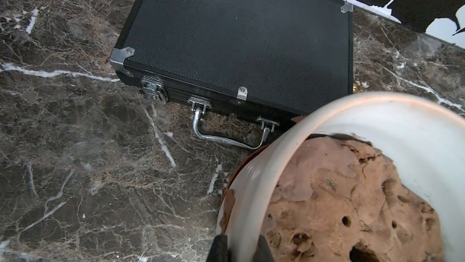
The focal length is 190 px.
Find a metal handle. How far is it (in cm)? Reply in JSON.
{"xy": [198, 111], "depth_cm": 24.6}
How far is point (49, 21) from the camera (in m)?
0.26
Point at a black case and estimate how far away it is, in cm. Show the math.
Position in the image: (219, 32)
Opposite edges: (128, 16), (352, 69)
Size in pixels = √((352 - 128)² + (69 - 16)²) = 230 px
Physical size ≈ 29.2 cm
Depth = focal length · physical size / size in pixels = 190 · 29.2 / 230 = 24.1 cm
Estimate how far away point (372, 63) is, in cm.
36.4
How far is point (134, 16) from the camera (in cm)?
21.9
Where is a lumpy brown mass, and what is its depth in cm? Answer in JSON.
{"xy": [350, 231], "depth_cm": 12.2}
